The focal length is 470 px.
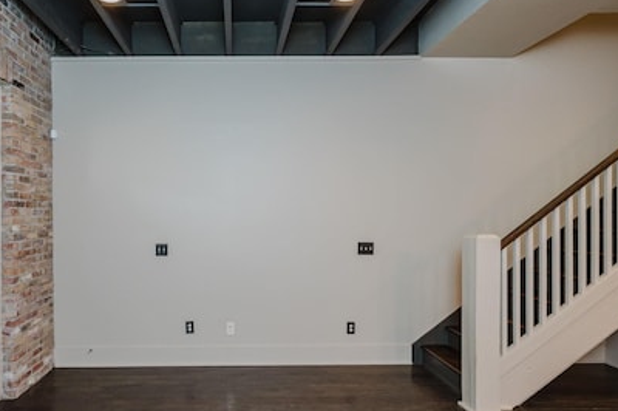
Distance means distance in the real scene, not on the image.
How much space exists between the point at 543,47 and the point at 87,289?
4.75 meters

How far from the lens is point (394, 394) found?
12.1 ft

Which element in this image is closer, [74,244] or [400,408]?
[400,408]

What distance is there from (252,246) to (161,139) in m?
1.31

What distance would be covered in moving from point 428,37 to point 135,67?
2.64 metres

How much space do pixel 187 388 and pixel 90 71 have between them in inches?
117

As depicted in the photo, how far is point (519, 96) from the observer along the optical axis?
470 cm

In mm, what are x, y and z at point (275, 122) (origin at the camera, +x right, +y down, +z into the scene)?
(-330, -762, 4417)

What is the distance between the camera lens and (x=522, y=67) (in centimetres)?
470

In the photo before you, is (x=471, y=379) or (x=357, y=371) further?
(x=357, y=371)

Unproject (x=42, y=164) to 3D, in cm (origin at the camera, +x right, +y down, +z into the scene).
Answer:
(-232, -36, 382)

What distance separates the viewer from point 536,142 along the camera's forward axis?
4.72 metres

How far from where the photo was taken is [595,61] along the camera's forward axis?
479 centimetres

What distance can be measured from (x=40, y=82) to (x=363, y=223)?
10.3ft

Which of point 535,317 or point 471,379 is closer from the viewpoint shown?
point 471,379

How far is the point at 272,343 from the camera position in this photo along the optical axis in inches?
170

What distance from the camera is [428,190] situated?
15.1 feet

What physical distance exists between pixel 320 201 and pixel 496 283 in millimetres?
1646

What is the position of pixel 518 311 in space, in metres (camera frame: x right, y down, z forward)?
(1.47, 0.77, 3.57)

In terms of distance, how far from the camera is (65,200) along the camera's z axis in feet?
13.3

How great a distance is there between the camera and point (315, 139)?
4.46 meters
